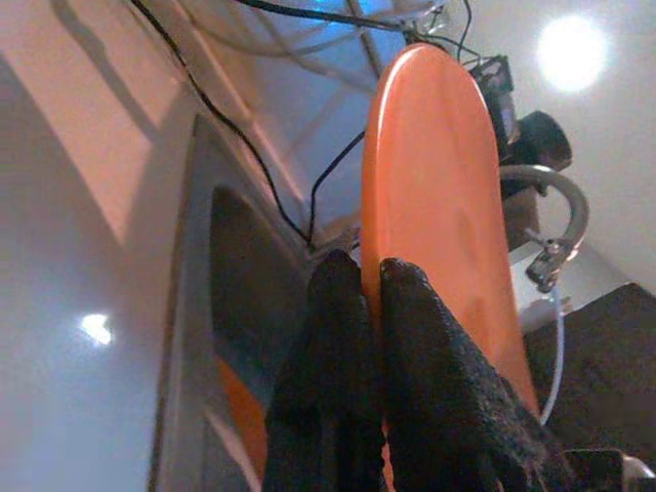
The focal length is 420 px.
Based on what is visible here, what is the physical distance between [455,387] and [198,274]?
0.649ft

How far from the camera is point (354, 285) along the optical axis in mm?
83

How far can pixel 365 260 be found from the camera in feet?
0.295

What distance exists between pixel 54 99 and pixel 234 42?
30.1cm

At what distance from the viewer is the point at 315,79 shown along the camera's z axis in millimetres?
490

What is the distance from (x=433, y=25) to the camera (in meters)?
0.509

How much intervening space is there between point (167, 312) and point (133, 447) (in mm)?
68

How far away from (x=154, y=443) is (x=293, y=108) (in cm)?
44.0

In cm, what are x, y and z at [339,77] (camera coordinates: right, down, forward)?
(0.9, -21.1, 49.3)

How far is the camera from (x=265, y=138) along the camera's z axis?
20.66 inches

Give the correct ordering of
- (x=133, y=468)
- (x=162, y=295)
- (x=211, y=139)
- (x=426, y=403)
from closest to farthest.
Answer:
(x=426, y=403) < (x=133, y=468) < (x=162, y=295) < (x=211, y=139)

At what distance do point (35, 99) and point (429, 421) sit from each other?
8.20 inches

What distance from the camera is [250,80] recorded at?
477mm

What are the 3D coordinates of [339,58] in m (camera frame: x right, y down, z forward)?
(0.009, -0.227, 0.479)

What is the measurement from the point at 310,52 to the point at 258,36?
0.060m

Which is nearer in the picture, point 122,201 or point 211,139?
point 122,201

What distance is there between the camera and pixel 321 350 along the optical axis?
67 millimetres

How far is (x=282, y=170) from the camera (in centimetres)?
55.1

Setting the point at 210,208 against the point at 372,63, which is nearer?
the point at 210,208

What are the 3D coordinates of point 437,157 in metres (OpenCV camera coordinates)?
(0.045, -0.040, 0.174)

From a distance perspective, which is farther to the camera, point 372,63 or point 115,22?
point 372,63

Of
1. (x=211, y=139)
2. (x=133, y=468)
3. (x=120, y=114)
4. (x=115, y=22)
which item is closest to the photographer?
(x=133, y=468)

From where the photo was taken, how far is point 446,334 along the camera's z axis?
68mm
